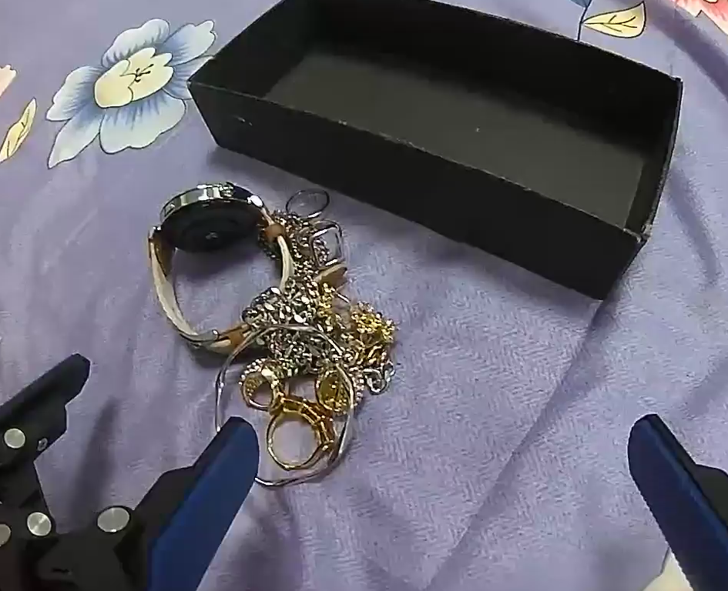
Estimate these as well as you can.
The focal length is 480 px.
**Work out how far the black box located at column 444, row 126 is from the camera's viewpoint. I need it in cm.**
~20.8 cm.

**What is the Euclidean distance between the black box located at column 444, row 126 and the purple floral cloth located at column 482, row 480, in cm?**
~15.4 cm.

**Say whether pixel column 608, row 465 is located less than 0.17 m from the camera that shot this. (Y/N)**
Y.

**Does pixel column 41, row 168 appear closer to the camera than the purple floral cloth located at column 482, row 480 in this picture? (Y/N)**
N.

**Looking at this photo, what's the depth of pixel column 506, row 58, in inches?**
~7.7 in.

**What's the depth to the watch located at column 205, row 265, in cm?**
~19.4 cm.

